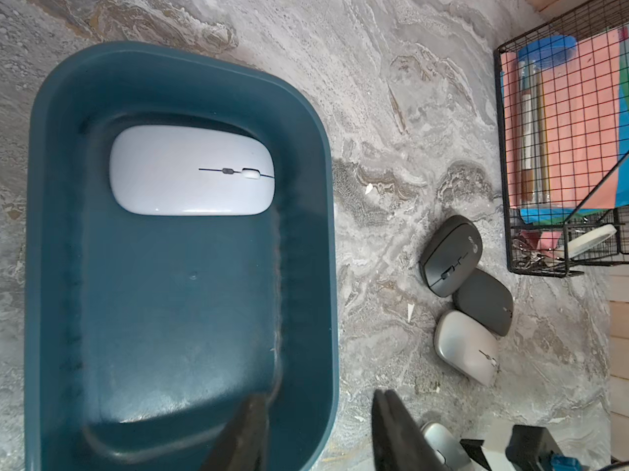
(1) If the robot was trying to centre the white mouse, did its aim overshoot to the left?
(1) yes (2) no
Solution: 2
(2) Suppose a robot must pull the white mouse, not push it, so it lines up with the image centre. Which side of the white mouse should the gripper hold, right or left?
(1) right (2) left
Solution: 1
